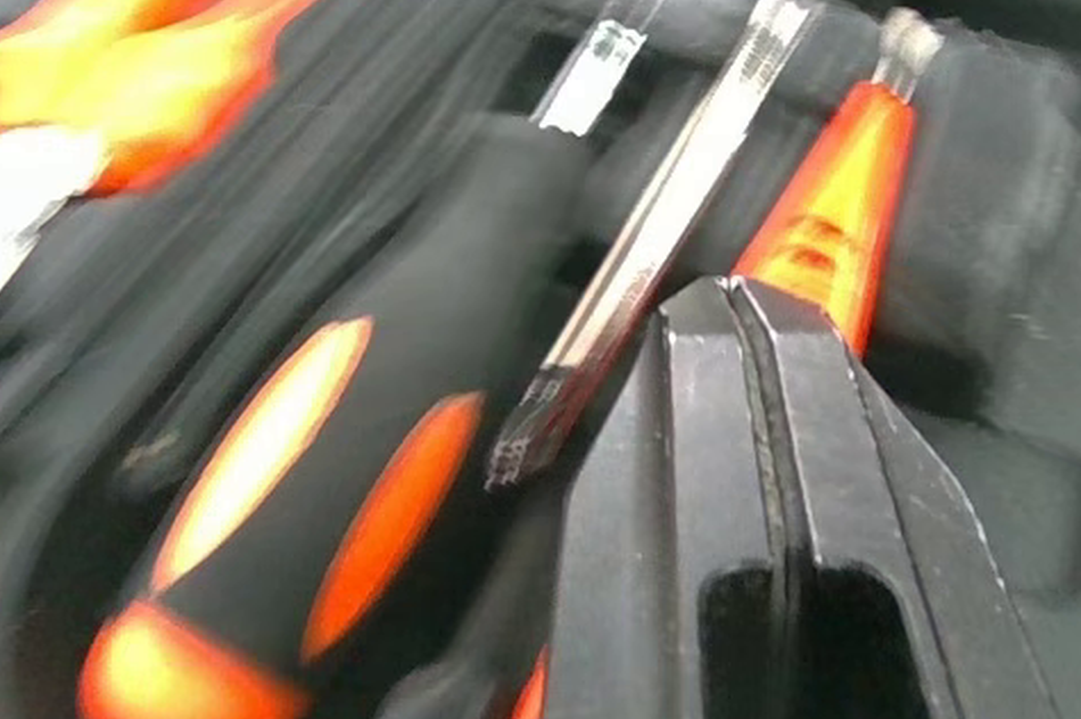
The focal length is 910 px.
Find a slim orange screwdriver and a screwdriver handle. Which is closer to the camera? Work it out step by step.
Slim orange screwdriver: at (822, 240), depth ~ 11.6 cm
Screwdriver handle: at (335, 472), depth ~ 9.5 cm
Comparison: 9.5 < 11.6
Closer: screwdriver handle
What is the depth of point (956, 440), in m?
0.111
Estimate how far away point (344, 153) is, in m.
0.124
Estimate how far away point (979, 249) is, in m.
0.113
